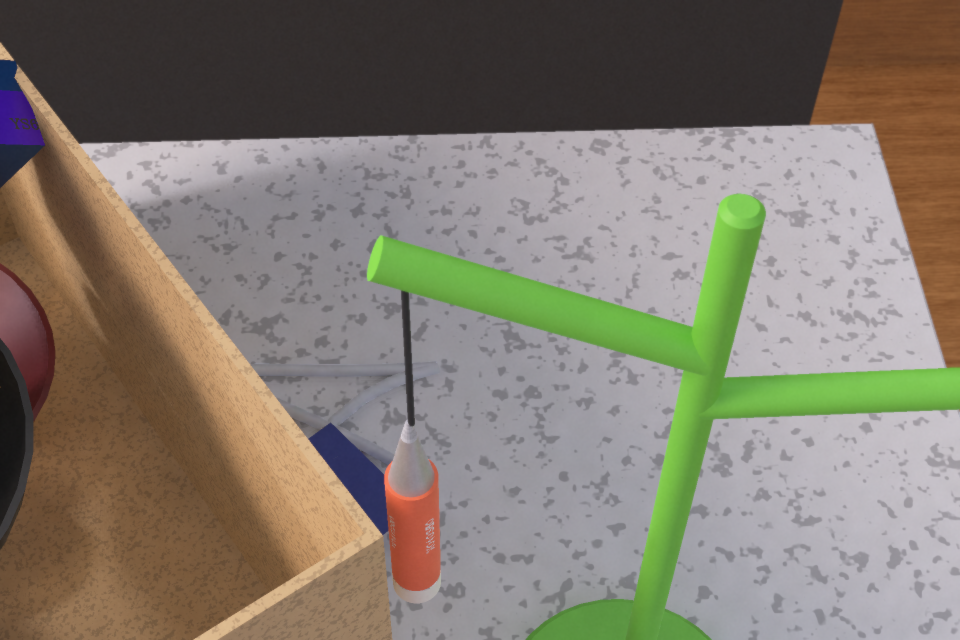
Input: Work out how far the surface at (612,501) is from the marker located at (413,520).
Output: About 25.4 centimeters.
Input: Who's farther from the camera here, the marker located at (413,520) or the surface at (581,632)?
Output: The surface at (581,632).
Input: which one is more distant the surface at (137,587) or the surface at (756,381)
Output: The surface at (137,587).
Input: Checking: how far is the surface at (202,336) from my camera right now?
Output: About 54.2 centimeters.
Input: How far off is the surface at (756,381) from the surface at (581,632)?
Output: About 26.9 centimeters.
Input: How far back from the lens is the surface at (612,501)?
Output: About 73.8 centimeters.
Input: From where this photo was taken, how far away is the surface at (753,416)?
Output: About 44.8 centimeters.
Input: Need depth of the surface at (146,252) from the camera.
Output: About 55.4 centimeters.
